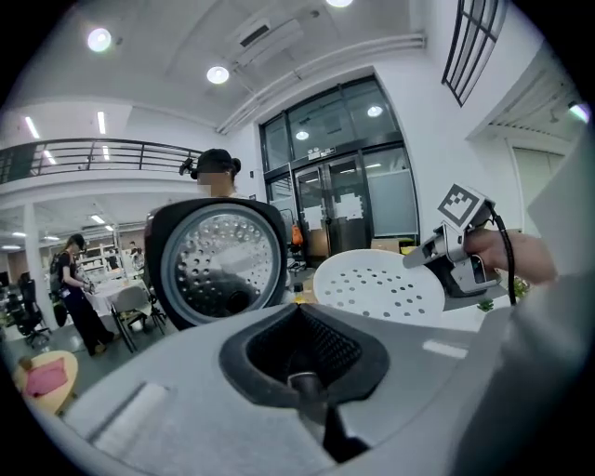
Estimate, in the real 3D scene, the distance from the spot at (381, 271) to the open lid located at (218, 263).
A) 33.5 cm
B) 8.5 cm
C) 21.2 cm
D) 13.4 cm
A)
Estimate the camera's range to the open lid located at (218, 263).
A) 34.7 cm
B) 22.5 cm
B)
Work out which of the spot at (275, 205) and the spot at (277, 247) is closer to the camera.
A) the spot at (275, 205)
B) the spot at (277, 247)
B)
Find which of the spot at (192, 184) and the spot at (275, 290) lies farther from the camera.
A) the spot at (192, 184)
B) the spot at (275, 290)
A)
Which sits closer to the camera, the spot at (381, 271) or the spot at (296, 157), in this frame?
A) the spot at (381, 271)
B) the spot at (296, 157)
A)
